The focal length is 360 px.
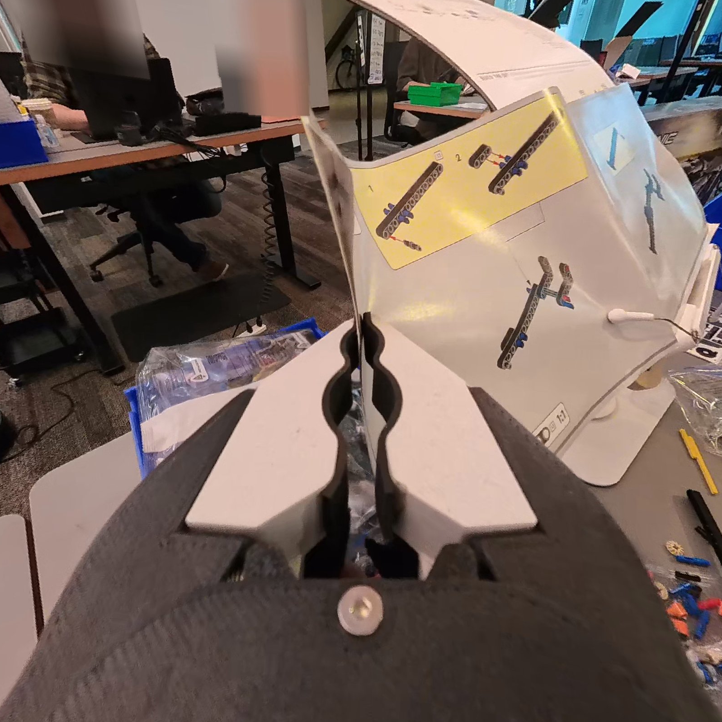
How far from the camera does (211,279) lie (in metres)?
2.086

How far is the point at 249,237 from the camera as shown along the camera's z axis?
261.5cm

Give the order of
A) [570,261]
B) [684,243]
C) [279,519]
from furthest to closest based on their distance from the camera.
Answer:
[684,243]
[570,261]
[279,519]

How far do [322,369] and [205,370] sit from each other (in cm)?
25.4

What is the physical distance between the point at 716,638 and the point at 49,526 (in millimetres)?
591

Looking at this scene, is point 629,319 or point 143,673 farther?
point 629,319

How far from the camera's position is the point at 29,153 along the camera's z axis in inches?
40.52

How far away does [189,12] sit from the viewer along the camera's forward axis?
10.581 feet

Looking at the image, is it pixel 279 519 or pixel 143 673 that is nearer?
pixel 143 673

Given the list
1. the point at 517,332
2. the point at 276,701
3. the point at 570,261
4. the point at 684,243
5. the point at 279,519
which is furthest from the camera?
the point at 684,243

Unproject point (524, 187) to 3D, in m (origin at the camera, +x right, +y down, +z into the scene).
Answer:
(0.097, -0.104, 0.215)

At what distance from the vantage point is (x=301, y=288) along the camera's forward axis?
6.689 feet

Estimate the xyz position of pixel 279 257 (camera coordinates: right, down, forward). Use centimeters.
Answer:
(-52.8, -67.0, 232.4)

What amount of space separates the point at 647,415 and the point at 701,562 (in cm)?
17.2

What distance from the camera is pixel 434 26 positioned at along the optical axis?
0.263 meters

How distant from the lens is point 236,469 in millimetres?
74

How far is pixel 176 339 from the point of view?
171.0 centimetres

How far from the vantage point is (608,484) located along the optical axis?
37.2 cm

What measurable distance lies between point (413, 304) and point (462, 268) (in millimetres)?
39

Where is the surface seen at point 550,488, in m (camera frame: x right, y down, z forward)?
(0.036, 0.024, 0.070)

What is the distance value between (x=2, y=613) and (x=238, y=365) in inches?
11.48

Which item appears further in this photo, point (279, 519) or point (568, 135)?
point (568, 135)

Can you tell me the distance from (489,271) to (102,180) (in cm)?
146.9
